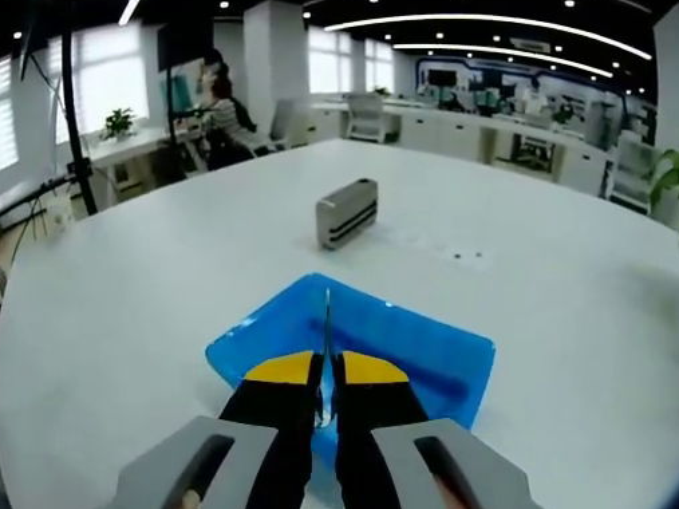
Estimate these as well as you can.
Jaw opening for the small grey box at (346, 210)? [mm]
roughly 71 mm
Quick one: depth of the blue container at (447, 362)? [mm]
roughly 180 mm
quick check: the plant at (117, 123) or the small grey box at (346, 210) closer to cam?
the small grey box
